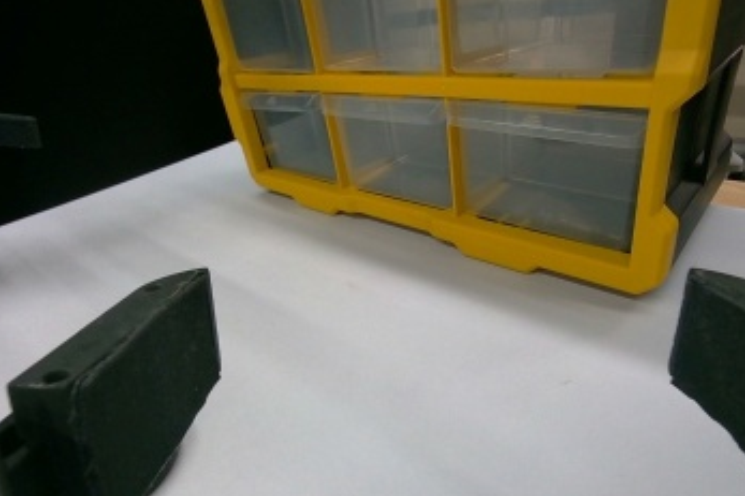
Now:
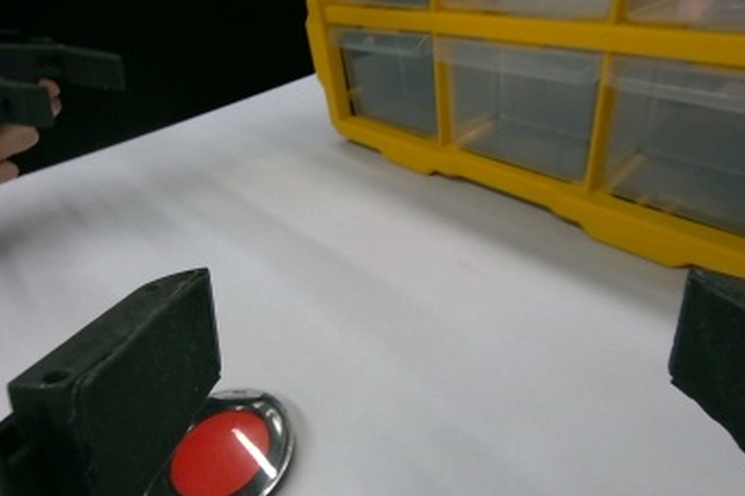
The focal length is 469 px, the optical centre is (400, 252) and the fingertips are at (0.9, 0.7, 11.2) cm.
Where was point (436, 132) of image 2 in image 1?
[336, 176]
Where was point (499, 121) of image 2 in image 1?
[395, 164]
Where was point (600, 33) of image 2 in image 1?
[437, 83]
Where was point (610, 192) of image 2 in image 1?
[476, 214]
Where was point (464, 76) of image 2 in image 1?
[354, 126]
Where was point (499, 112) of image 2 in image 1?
[395, 156]
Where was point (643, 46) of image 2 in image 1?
[468, 91]
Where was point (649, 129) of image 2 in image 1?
[510, 161]
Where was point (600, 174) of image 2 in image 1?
[462, 199]
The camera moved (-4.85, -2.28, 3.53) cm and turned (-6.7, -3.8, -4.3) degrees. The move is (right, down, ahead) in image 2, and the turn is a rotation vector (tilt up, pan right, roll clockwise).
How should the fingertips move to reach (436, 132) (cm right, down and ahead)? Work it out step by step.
In image 1: (336, 176)
Lens distortion: small
Corrected for the turn = (336, 176) rotated by (6.7, 3.8, 4.3) degrees = (374, 116)
Disparity in x = 374 - 436 = -62 px
Pixels from centre = 374 - 400 = -26 px
Depth = (focal length * move right - pixels from centre * move ahead) / disparity = (469 * (-4.85) - (-26) * 3.53) / (-62) = (-2274.65 - (-91.78)) / (-62) = -2182.87 / (-62) = 35.2 cm
Right of the camera = (x - centre x) * depth / focal length = (436 - 400) * 35.2 / 469 = 2.7 cm
Down from the camera = (y - centre y) * depth / focal length = (132 - 252) * 35.2 / 469 = -9.0 cm
From the fingertips = (right, down, depth) - fingertips = (2.7, -9.0, 35.2) - (0.9, 0.7, 11.2) = (1.8, -9.7, 24.0) cm
Would the fingertips close on that exact spot? no
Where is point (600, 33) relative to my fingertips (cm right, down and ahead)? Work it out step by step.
In image 1: (437, 83)
Lens distortion: small
Corrected for the turn = (437, 83) rotated by (6.7, 3.8, 4.3) degrees = (487, 21)
Disparity in x = 487 - 600 = -113 px
Pixels from centre = 487 - 400 = 87 px
Depth = (focal length * move right - pixels from centre * move ahead) / disparity = (469 * (-4.85) - 87 * 3.53) / (-113) = (-2274.65 - 307.11) / (-113) = -2581.76 / (-113) = 22.8 cm
Right of the camera ≈ 9.8 cm
Down from the camera ≈ -10.8 cm
From the fingertips = (right, down, depth) - fingertips = (9.8, -10.8, 22.8) - (0.9, 0.7, 11.2) = (8.9, -11.5, 11.6) cm
Would the fingertips close on that exact spot? no
